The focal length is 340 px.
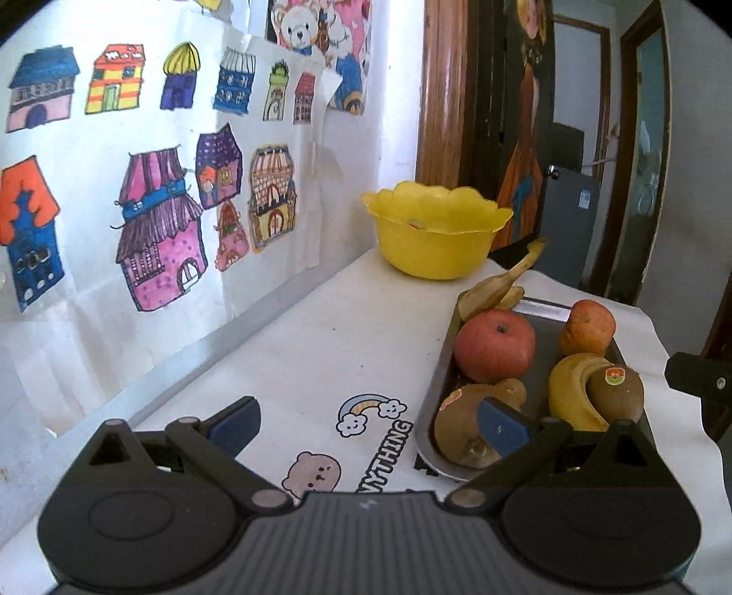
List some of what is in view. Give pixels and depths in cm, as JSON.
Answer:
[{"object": "brown kiwi", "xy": [460, 428], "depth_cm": 18.6}, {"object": "yellow bowl", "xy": [435, 234], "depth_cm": 39.7}, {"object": "red apple", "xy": [495, 346], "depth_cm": 25.7}, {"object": "yellow banana", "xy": [570, 389], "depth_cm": 22.5}, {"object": "metal tray", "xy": [545, 308], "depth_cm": 40.0}, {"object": "browned banana", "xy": [499, 286], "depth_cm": 28.0}]

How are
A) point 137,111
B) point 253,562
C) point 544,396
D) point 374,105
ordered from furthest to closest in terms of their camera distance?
1. point 374,105
2. point 544,396
3. point 137,111
4. point 253,562

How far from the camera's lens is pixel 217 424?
99mm

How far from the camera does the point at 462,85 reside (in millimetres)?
460

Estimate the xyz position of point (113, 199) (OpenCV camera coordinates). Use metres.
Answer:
(-0.158, -0.073, 0.157)

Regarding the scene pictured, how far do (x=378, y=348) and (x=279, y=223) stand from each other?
0.164 m

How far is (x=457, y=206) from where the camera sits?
54.0cm

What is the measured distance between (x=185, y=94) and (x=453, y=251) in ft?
1.142

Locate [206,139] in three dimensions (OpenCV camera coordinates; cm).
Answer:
(-12.4, -13.6, 21.1)

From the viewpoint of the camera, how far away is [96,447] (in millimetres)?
64

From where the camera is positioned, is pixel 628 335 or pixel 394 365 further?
pixel 628 335

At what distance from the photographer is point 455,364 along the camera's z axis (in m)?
0.291

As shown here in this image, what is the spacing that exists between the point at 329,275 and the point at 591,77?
8.131 ft

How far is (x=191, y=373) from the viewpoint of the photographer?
25.8cm

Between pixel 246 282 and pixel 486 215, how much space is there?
1.263 feet

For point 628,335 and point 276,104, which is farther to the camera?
point 628,335

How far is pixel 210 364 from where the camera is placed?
0.909 feet

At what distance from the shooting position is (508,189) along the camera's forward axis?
89.5 cm
